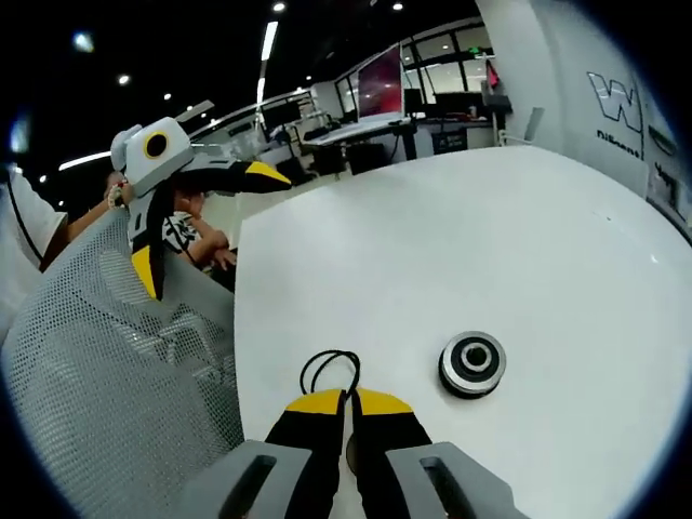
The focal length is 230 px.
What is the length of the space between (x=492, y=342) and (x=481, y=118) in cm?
220.1

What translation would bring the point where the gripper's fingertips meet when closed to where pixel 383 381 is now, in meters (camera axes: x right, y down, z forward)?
(0.018, 0.009, 0.013)

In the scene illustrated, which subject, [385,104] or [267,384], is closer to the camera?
[267,384]

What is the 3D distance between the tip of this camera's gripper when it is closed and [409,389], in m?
0.04

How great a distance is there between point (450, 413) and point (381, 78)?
2.362 ft

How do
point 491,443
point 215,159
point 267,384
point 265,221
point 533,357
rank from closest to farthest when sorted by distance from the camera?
1. point 491,443
2. point 533,357
3. point 267,384
4. point 215,159
5. point 265,221

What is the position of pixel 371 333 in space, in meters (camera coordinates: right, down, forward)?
(0.017, 0.045, 0.170)

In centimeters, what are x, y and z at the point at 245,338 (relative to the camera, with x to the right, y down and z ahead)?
(-9.7, 6.1, 19.4)

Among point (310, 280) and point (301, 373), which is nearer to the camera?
point (301, 373)

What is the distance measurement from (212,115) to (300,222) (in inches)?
163.49

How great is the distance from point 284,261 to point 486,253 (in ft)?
0.76

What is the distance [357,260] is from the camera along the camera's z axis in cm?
24.4

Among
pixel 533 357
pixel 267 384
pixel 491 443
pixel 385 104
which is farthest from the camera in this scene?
pixel 385 104

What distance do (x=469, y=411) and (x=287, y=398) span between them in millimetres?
123

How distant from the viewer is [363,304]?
194mm

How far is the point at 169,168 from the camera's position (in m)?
0.16

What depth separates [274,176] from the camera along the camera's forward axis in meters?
0.18

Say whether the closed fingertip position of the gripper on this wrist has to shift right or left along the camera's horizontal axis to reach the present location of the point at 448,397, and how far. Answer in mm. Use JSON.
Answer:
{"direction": "right", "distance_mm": 57}

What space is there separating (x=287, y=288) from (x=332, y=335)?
0.09 meters

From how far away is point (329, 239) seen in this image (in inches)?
11.44

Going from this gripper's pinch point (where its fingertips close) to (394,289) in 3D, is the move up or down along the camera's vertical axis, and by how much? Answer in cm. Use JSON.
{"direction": "up", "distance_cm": 4.8}

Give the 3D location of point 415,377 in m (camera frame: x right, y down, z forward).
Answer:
(0.043, 0.068, 0.134)

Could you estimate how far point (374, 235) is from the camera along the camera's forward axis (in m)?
0.27

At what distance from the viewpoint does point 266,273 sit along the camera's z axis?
268 millimetres

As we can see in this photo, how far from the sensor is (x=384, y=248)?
9.75 inches

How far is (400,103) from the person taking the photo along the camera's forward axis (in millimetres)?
430

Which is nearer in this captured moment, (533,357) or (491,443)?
(491,443)
